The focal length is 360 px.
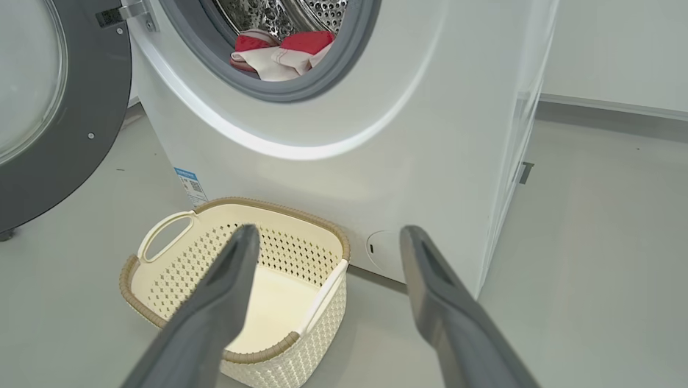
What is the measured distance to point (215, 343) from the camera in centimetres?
7.4

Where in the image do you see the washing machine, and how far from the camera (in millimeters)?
[432,85], 366 millimeters

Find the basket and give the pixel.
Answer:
(256, 358)

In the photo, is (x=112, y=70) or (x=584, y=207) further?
(x=584, y=207)

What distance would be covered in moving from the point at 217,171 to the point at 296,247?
0.639ft

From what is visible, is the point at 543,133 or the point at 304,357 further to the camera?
the point at 543,133

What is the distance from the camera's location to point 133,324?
56.7 centimetres

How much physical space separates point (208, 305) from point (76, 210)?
3.383 feet

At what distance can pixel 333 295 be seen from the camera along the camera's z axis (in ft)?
1.402

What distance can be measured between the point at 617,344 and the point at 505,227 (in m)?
0.255

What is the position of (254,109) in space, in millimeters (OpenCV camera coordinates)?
(-131, -121, 521)

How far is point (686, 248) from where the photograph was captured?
61.7cm

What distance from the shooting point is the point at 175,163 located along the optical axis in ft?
2.187

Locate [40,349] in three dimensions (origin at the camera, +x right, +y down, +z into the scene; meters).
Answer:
(-0.518, 0.261, 0.537)

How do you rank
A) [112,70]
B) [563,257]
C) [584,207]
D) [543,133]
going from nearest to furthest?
[112,70] < [563,257] < [584,207] < [543,133]

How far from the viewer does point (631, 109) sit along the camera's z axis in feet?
2.799

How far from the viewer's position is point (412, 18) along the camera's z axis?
0.359m

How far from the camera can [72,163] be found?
45.7 cm

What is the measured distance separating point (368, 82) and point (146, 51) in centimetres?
35.9
